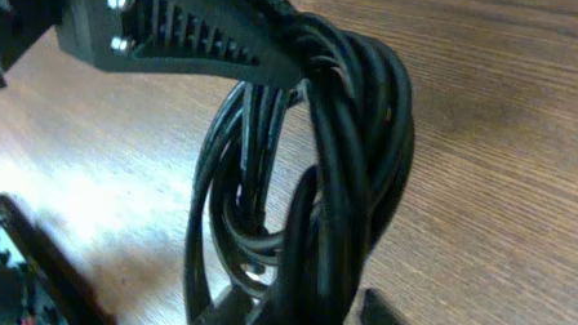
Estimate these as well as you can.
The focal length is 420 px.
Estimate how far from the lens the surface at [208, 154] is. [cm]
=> 17.2 cm.
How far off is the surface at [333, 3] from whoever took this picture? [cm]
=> 26.6 cm.
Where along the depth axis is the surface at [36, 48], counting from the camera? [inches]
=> 22.0 in.
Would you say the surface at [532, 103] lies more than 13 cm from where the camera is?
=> Yes.
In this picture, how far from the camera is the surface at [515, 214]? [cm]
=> 18.8 cm.
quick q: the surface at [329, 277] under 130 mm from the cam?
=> Yes.
